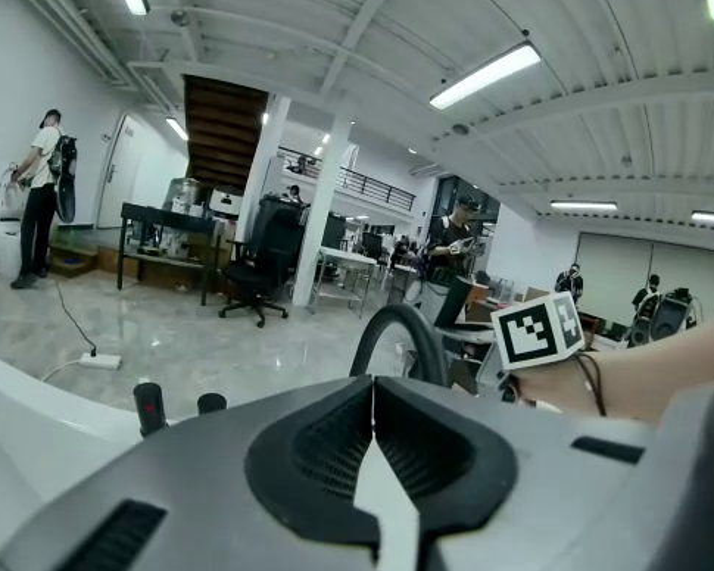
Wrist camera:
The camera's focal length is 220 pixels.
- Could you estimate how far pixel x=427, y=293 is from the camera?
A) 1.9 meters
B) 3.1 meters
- A
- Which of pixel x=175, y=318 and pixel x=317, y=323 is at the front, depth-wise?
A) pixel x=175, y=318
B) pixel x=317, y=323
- A
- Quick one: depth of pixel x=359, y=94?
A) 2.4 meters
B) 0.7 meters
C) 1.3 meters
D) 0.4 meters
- A
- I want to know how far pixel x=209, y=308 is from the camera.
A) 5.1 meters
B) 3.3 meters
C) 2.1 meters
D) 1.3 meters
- C
